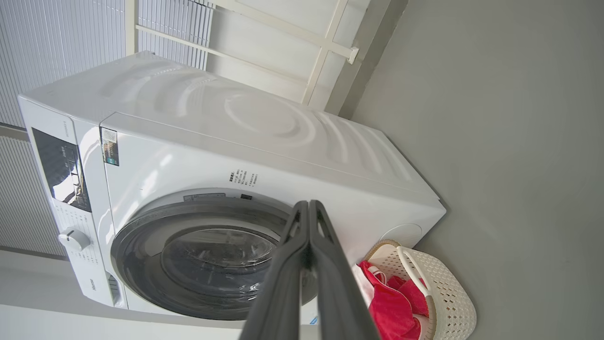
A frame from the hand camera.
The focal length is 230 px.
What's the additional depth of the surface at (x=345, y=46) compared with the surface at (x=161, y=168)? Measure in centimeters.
80.0 centimeters
